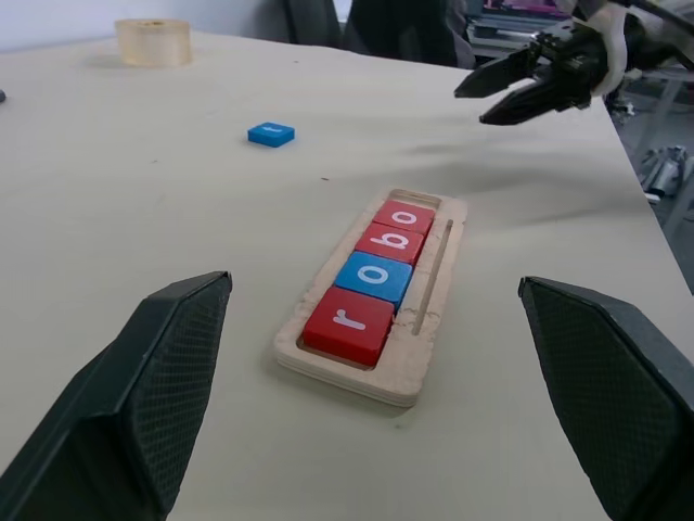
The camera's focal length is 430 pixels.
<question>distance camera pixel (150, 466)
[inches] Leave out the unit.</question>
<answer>2.4</answer>
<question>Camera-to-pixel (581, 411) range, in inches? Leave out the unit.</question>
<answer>3.0</answer>
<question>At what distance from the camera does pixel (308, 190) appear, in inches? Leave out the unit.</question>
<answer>11.0</answer>
